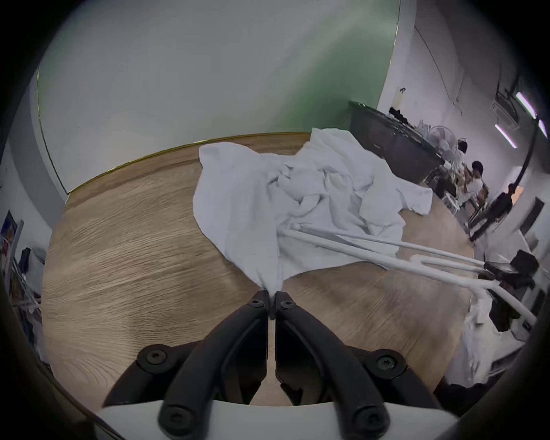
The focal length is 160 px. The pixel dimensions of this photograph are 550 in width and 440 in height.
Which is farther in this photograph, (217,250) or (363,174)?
(363,174)

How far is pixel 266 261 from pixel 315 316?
0.086 m

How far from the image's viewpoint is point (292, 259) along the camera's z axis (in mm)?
174

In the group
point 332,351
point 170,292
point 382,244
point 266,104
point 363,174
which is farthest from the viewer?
point 266,104

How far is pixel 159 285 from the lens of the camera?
146mm

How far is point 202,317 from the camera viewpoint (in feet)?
0.450

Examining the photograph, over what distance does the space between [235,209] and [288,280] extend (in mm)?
105

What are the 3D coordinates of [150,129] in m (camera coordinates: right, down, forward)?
(-0.284, -0.208, 0.259)

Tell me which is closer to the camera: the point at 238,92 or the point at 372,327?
the point at 372,327

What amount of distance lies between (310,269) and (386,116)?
27.97 inches

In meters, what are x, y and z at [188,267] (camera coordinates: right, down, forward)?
(-0.101, 0.054, 0.168)

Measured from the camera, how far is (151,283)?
144 millimetres

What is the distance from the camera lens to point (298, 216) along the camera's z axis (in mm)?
200

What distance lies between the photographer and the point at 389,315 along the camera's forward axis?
159 mm

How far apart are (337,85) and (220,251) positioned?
58.5cm

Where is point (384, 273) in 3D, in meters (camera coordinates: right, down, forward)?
(0.164, 0.078, 0.201)

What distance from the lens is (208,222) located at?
0.202m

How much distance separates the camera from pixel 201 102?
282mm

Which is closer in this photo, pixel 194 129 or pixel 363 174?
pixel 363 174

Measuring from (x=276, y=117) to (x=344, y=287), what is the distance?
0.445m

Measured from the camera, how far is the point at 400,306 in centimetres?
16.9

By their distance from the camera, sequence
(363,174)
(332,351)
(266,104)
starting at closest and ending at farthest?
(332,351), (363,174), (266,104)

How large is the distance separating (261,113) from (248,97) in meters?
0.060
